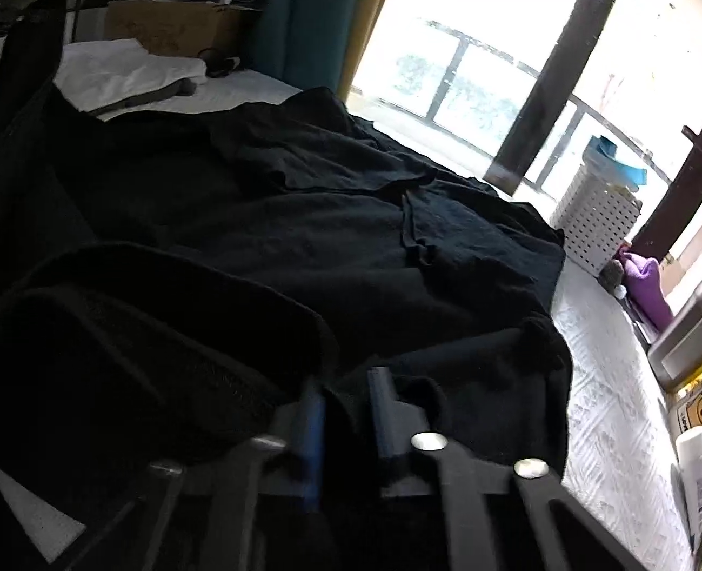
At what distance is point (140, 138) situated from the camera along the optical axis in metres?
0.201

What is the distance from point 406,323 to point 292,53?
561 mm

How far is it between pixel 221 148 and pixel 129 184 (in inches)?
3.20

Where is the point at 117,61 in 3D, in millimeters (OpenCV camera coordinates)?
(-344, -339, 318)

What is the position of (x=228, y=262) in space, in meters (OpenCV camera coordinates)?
(-0.065, -0.012, 0.168)

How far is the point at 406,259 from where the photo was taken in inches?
8.46

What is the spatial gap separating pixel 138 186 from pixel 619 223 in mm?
501

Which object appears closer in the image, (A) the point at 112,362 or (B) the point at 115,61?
(A) the point at 112,362

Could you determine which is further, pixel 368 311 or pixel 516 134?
pixel 516 134

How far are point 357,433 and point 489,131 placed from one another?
0.590 m

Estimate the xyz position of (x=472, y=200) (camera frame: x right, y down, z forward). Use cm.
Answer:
(12.7, -8.9, 32.3)

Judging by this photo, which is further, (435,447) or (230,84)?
(230,84)

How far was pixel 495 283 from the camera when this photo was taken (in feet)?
0.677

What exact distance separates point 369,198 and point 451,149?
398mm

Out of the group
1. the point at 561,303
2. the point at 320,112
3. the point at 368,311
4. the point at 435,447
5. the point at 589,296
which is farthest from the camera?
the point at 320,112

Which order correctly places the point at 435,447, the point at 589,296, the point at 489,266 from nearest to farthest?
the point at 435,447
the point at 489,266
the point at 589,296

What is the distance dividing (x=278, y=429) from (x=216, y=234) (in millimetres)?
135

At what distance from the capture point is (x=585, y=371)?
0.210 meters

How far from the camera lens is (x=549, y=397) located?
6.46 inches

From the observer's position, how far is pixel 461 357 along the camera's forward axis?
0.168 m

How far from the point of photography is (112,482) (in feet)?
0.240

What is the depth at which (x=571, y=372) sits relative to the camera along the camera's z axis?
0.175 meters

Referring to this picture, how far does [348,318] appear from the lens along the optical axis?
0.156m
